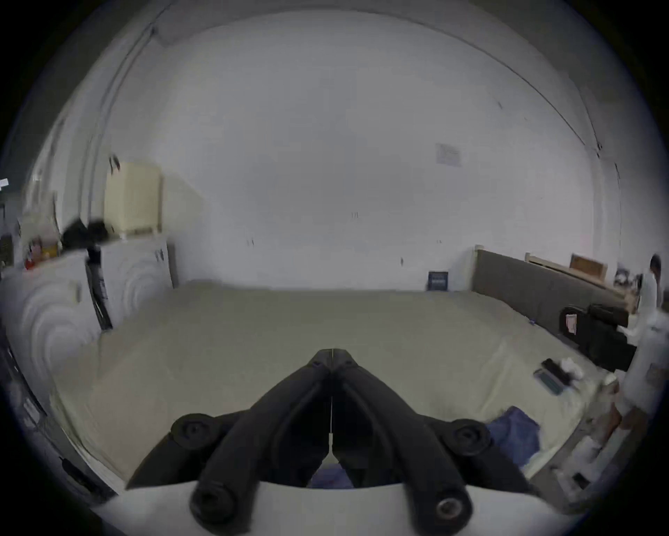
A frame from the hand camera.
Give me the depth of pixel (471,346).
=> 594 millimetres
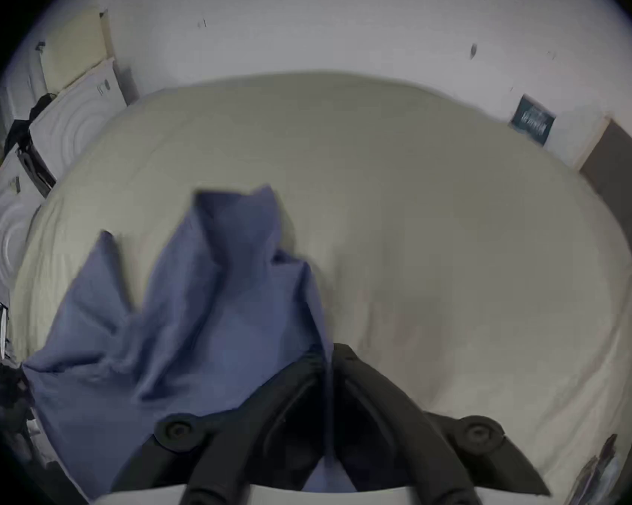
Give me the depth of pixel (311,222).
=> 188 millimetres
